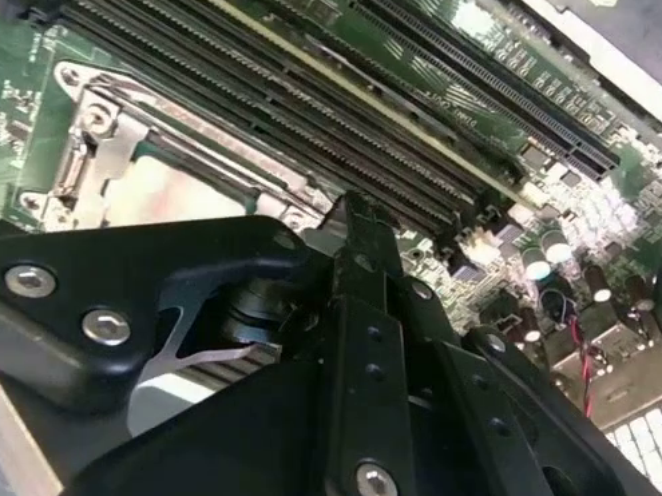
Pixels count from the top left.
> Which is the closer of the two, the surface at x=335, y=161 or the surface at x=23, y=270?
The surface at x=23, y=270
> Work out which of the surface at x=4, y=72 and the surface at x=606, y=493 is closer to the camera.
The surface at x=606, y=493
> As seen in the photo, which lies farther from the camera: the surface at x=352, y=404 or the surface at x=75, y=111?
The surface at x=75, y=111
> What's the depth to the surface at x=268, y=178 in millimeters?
Around 173 millimeters
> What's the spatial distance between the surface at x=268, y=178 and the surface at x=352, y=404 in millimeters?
Around 112 millimeters
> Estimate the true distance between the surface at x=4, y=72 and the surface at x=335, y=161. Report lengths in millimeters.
Around 104 millimeters
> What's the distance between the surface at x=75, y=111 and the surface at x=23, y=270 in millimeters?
Around 108 millimeters
